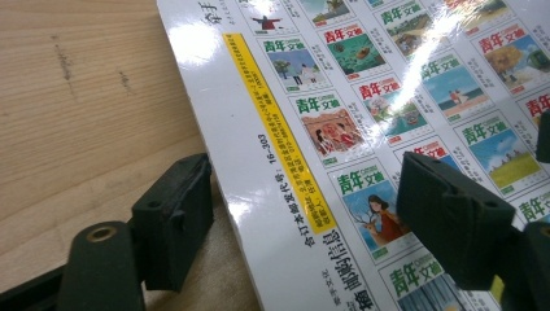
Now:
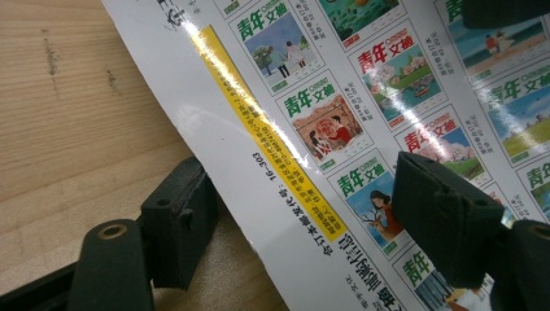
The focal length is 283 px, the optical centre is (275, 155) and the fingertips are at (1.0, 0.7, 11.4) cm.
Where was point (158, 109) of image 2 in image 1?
[173, 105]
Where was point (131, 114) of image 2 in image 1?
[148, 112]
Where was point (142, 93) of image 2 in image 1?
[155, 92]
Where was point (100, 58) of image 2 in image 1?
[111, 61]
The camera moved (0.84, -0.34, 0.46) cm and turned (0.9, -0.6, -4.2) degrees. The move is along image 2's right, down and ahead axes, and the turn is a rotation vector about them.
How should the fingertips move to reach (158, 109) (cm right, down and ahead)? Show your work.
Match in image 1: (173, 105)
Lens distortion: small
Corrected for the turn = (173, 105) rotated by (-0.9, 0.6, 4.2) degrees = (180, 103)
Parallax in x = 180 − 158 = 22 px
Pixels from centre = 180 − 275 = -95 px
Depth = (focal length × move right − pixels from centre × move ahead) ÷ parallax = (283 × 0.84 − (-95) × 0.46) ÷ 22 = (237.72 − (-43.7)) ÷ 22 = 281.42 ÷ 22 = 12.8 cm
Right of the camera = (x − centre x) × depth ÷ focal length = (158 − 275) × 12.8 ÷ 283 = -5.3 cm
Down from the camera = (y − centre y) × depth ÷ focal length = (109 − 155) × 12.8 ÷ 283 = -2.1 cm
Offset = (right, down, depth) − fingertips = (-5.3, -2.1, 12.8) − (1.0, 0.7, 11.4) = (-6.3, -2.8, 1.4) cm
Between the fingers? no
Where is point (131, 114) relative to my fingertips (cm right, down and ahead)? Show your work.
Match in image 1: (148, 112)
Lens distortion: small
Corrected for the turn = (148, 112) rotated by (-0.9, 0.6, 4.2) degrees = (155, 108)
Parallax in x = 155 − 131 = 24 px
Pixels from centre = 155 − 275 = -120 px
Depth = (focal length × move right − pixels from centre × move ahead) ÷ parallax = (283 × 0.84 − (-120) × 0.46) ÷ 24 = (237.72 − (-55.2)) ÷ 24 = 292.92 ÷ 24 = 12.2 cm
Right of the camera = (x − centre x) × depth ÷ focal length = (131 − 275) × 12.2 ÷ 283 = -6.2 cm
Down from the camera = (y − centre y) × depth ÷ focal length = (114 − 155) × 12.2 ÷ 283 = -1.8 cm
Offset = (right, down, depth) − fingertips = (-6.2, -1.8, 12.2) − (1.0, 0.7, 11.4) = (-7.2, -2.5, 0.8) cm
Between the fingers? no
